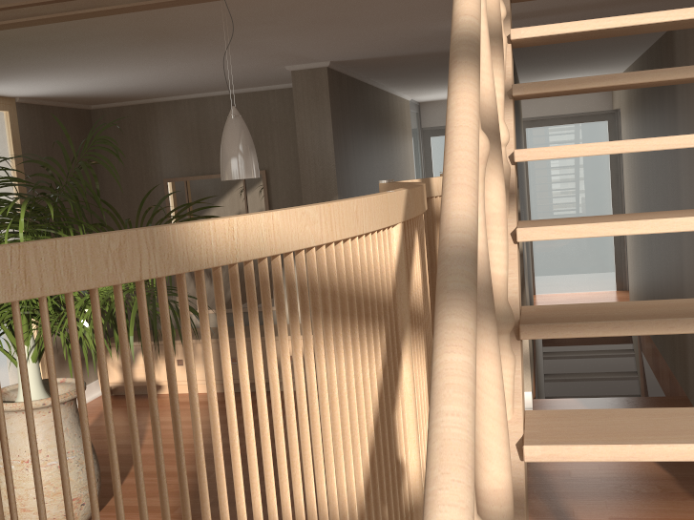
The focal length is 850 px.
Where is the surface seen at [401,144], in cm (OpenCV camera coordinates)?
(55, -117, 857)

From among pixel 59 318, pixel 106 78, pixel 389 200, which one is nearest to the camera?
pixel 389 200

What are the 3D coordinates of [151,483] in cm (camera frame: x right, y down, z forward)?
(-112, 128, 483)

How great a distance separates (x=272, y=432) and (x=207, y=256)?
4849 millimetres

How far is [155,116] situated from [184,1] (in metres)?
3.83

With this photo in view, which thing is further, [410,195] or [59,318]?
[59,318]

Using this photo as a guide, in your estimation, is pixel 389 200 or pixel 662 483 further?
pixel 662 483

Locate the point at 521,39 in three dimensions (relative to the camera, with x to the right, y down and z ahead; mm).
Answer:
(496, -625, 2404)

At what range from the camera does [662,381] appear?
6.83m

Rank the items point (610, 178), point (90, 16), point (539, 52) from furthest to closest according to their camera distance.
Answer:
point (610, 178) → point (539, 52) → point (90, 16)

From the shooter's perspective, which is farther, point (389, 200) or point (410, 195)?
point (410, 195)

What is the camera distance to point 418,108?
10.1 meters

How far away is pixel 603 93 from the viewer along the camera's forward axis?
970cm

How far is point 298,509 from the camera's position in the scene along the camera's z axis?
1029mm

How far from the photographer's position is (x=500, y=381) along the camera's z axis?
3.67ft

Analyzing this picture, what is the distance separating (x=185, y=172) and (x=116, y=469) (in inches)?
254

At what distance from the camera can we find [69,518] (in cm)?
79

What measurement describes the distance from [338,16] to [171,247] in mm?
3352

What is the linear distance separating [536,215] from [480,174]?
30.2 ft

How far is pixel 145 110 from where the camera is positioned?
7097mm

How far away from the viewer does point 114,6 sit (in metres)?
3.40

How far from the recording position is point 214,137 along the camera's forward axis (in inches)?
275

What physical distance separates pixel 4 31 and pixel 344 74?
2904mm
